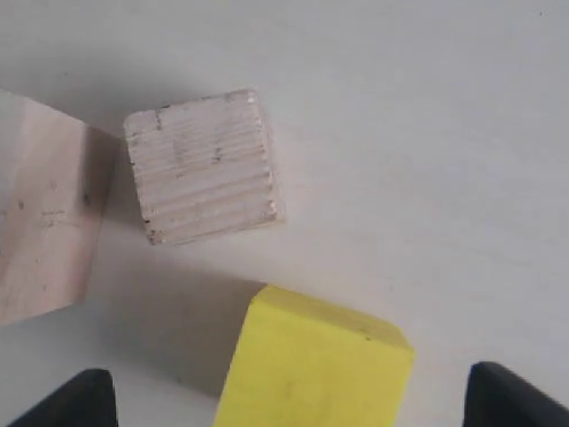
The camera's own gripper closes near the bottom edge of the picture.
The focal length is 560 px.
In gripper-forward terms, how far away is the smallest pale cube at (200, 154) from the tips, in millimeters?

Close to 104 millimeters.

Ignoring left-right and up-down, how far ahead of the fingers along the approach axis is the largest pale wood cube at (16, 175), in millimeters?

Still 80 millimeters.

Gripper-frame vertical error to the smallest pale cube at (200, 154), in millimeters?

The gripper's vertical error to the smallest pale cube at (200, 154), expressed in its own frame, is 35 millimeters up.

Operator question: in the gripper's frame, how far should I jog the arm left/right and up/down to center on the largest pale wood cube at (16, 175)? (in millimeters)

The sideways and vertical offset from the gripper's axis to the largest pale wood cube at (16, 175) is 87 millimeters left and 32 millimeters up.

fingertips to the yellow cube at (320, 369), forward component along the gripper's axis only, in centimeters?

Around 6.6 centimeters to go.

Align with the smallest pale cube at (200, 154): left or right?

For the smallest pale cube at (200, 154), it's left.

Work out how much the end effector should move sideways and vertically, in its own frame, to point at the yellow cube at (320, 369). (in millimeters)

In the gripper's own frame, pointing the fingers straight at the yellow cube at (320, 369) calls for a shift of 12 millimeters right and 33 millimeters down.

